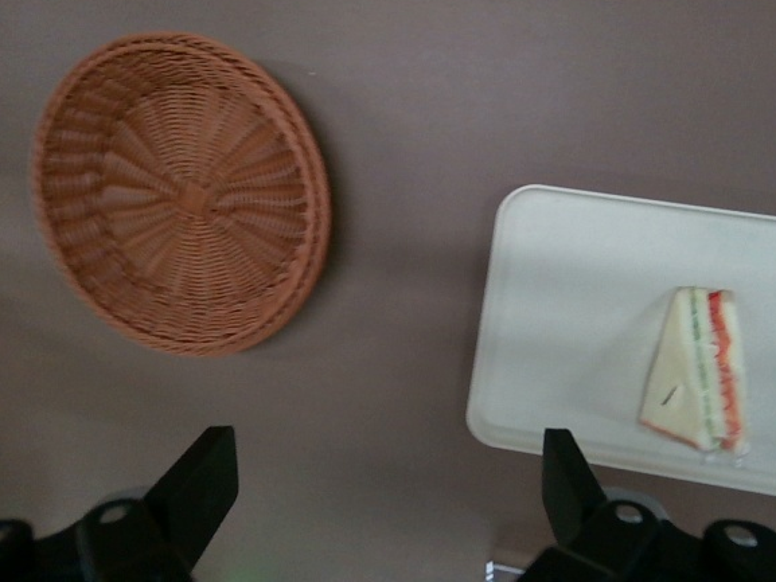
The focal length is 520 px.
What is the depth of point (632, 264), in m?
0.480
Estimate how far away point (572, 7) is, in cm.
44.2
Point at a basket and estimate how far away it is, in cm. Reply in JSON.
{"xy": [182, 192], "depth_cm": 51.5}
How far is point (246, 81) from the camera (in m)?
0.431
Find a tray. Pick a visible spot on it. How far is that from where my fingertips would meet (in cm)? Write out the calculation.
Where the fingertips would meet: at (393, 433), depth ≈ 16.3 cm
Tray: at (588, 266), depth ≈ 48.5 cm
Forward = object depth - fingertip depth = 48.5 - 16.3 = 32.2 cm
Right of the fingertips ≈ 15.7 cm
Down from the fingertips ≈ -5.2 cm
Total distance = √(forward² + right² + down²) = √(32.2² + 15.7² + (-5.2)²) = 36.2 cm
